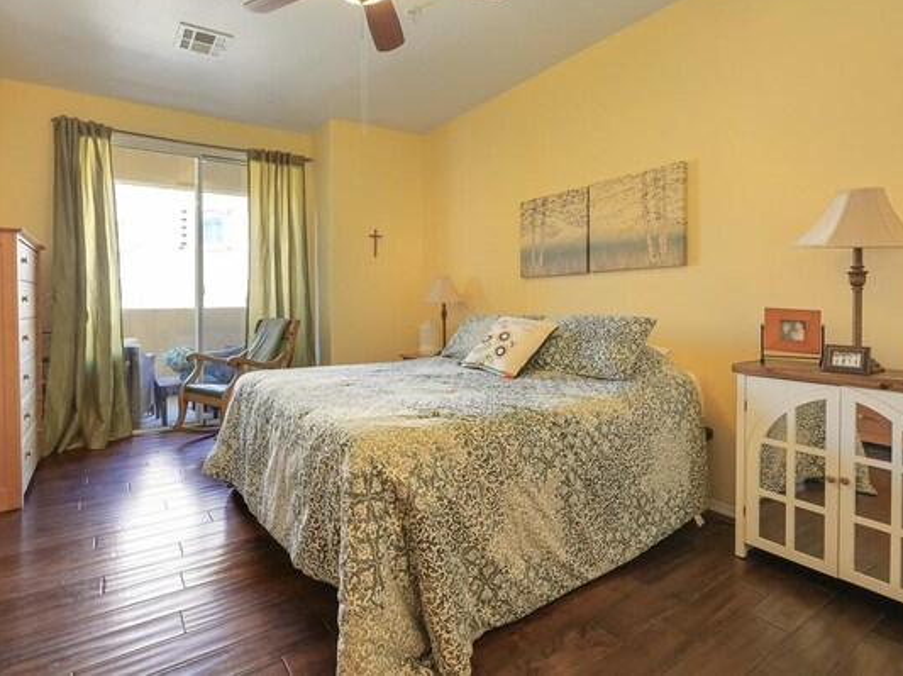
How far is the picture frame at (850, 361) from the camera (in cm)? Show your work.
Endpoints: (822, 356), (874, 361)
True size ≈ 18.7 cm
Size in the image = √((874 - 822)² + (361 - 356)²) = 52 px
Focal length ≈ 480 px
Depth = focal length × true size / size in the image = 480 × 18.7 / 52 = 172.6 cm
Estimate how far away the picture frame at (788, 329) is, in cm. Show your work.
Endpoints: (762, 333), (823, 333)
True size ≈ 24.9 cm
Size in the image = 823 - 762 = 61 px
Depth = focal length × true size / size in the image = 480 × 24.9 / 61 = 195.9 cm
